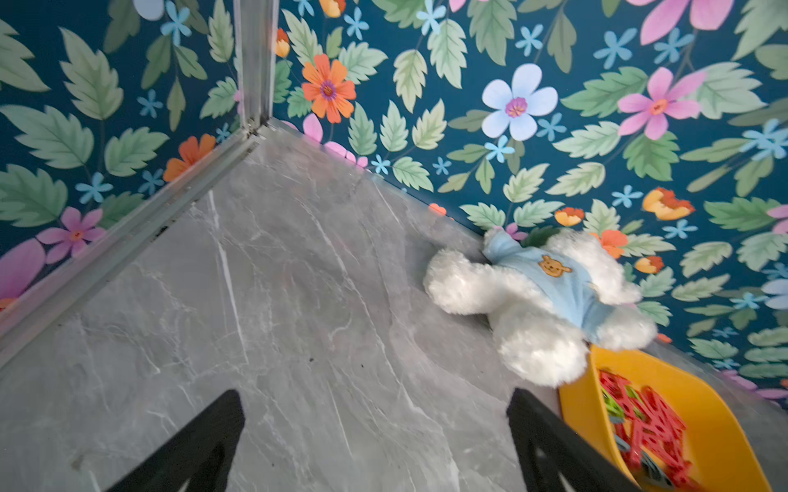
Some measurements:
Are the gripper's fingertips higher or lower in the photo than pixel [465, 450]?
higher

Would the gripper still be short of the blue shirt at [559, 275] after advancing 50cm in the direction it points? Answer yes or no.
no

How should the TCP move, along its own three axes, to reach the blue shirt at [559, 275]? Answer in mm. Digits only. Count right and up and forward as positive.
[219, -94, 225]

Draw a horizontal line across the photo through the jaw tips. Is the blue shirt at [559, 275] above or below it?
above

